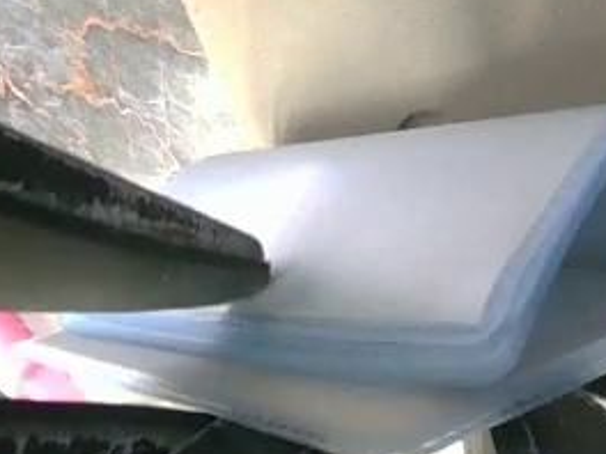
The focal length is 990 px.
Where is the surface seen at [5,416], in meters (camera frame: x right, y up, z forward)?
(-0.024, -0.015, 0.085)

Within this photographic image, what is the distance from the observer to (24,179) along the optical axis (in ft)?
0.292

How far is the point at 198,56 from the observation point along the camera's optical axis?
19.6 cm

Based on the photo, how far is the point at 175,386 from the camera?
0.353 feet

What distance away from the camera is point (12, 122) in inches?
11.15

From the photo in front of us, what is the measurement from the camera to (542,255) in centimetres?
9.3

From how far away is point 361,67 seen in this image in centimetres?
15.6

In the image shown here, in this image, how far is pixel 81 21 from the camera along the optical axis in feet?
0.749

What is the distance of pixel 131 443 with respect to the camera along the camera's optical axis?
9.0cm

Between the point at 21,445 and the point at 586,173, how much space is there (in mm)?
59

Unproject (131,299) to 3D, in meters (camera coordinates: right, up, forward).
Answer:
(-0.018, -0.008, 0.110)

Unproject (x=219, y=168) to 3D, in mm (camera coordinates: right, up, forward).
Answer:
(-13, 9, 162)

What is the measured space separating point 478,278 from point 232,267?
0.029 meters

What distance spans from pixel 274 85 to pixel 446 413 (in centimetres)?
9.6

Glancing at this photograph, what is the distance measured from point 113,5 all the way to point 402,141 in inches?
4.13

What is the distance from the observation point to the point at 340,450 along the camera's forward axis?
87 millimetres
